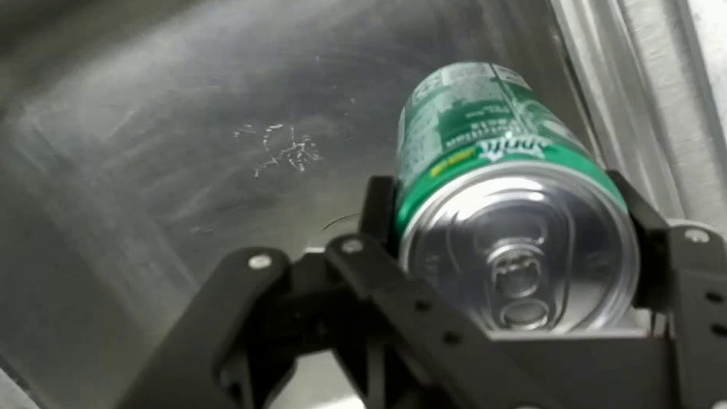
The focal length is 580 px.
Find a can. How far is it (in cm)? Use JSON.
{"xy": [512, 226], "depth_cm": 13.0}
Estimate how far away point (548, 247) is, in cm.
13.1
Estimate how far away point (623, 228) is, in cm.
13.0
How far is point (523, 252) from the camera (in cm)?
13.0
